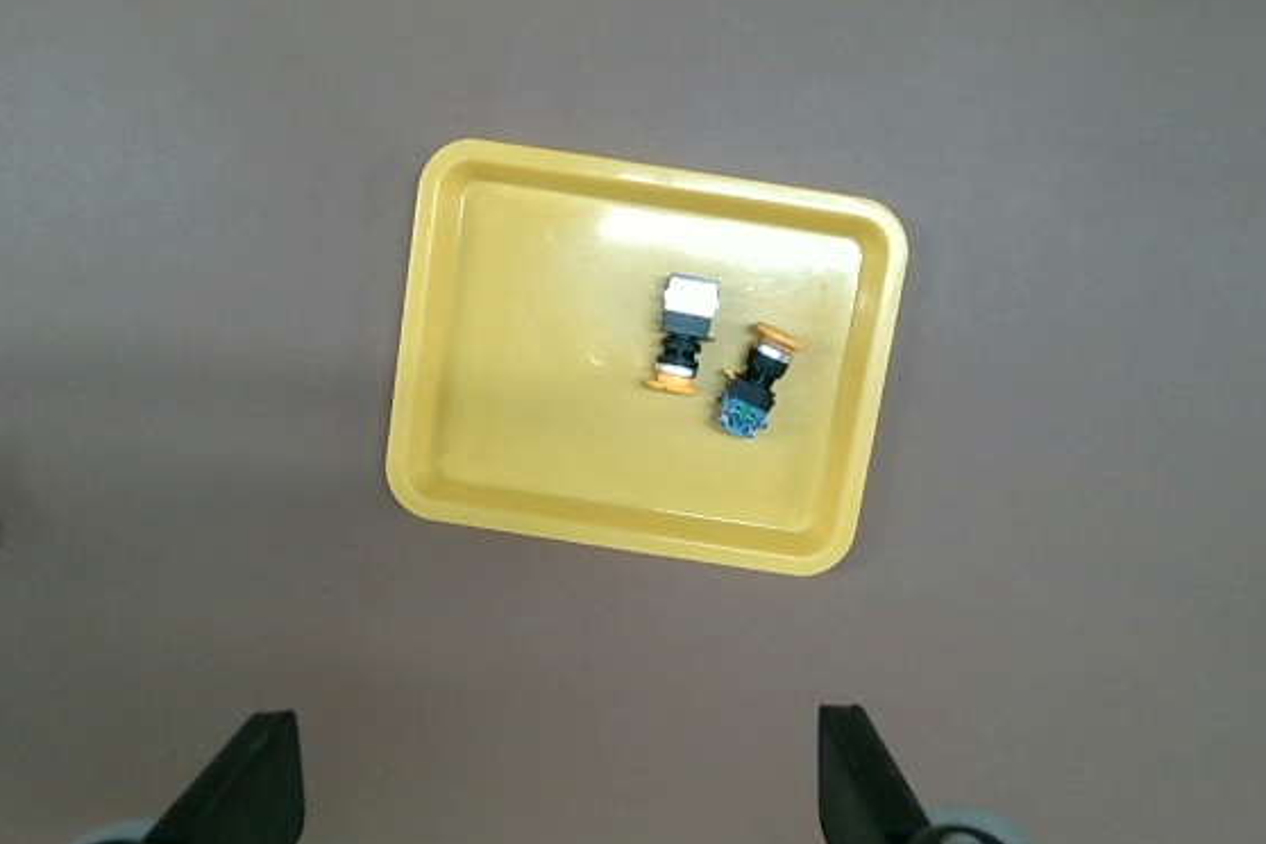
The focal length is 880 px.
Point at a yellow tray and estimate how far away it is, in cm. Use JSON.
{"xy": [529, 427], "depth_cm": 63.8}
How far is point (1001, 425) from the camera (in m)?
0.625
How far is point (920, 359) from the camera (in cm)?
62.1
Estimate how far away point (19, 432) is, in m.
0.654
